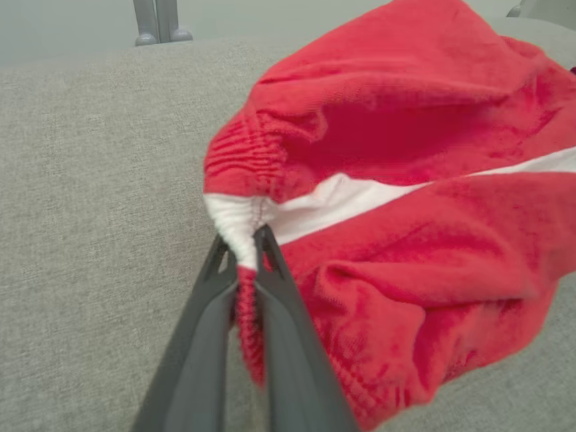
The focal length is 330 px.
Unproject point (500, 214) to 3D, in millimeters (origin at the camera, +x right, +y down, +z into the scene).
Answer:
(83, 0, 141)

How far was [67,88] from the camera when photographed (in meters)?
0.23

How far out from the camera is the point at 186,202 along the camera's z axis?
17.7 cm

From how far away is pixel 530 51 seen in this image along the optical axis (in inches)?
8.09

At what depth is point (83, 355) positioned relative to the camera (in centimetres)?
12.3

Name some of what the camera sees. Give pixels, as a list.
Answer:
- garment (409,185)

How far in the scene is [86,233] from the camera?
0.15m

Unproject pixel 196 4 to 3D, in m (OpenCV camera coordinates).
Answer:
(-0.163, -0.382, 0.561)

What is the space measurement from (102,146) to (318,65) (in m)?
0.14

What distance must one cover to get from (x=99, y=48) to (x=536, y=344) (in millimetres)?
674

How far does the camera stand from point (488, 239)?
132 millimetres

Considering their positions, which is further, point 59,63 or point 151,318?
point 59,63

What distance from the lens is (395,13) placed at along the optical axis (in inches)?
7.29

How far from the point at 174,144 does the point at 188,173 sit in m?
0.03

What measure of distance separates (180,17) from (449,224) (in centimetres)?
62.2

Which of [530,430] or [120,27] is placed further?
[120,27]

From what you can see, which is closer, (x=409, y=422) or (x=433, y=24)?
(x=409, y=422)

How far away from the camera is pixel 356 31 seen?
0.17 meters
